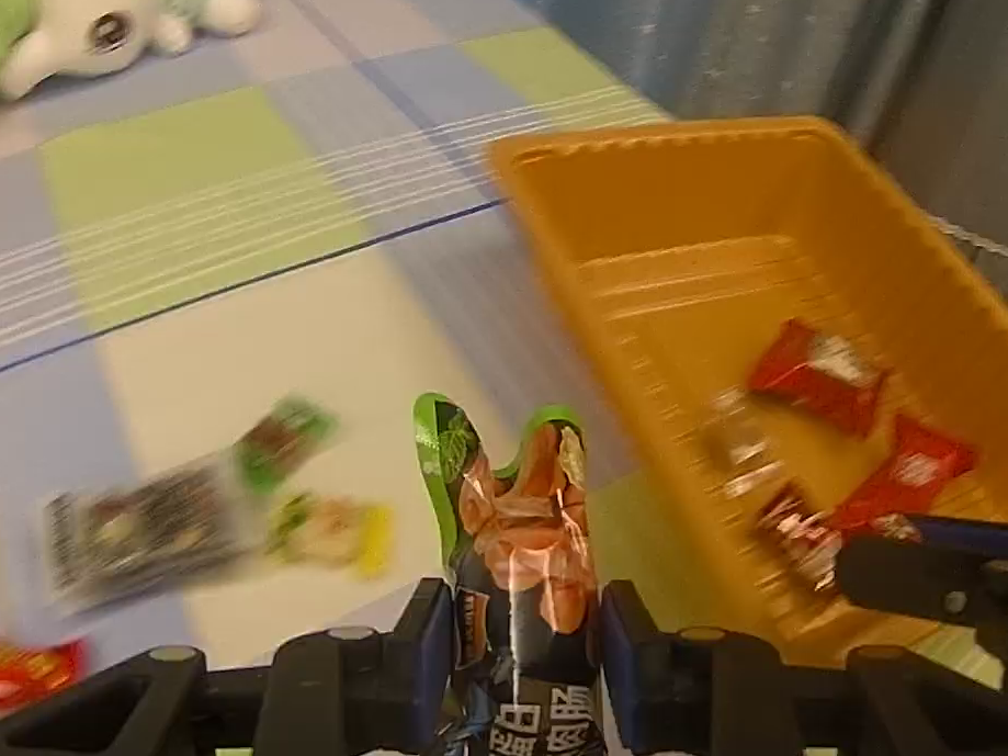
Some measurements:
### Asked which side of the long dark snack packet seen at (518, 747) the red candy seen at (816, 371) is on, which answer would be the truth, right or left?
right

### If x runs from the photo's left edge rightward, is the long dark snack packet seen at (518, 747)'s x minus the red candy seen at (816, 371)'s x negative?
yes

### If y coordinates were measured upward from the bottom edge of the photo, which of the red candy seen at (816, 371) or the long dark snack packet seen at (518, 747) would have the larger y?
the red candy

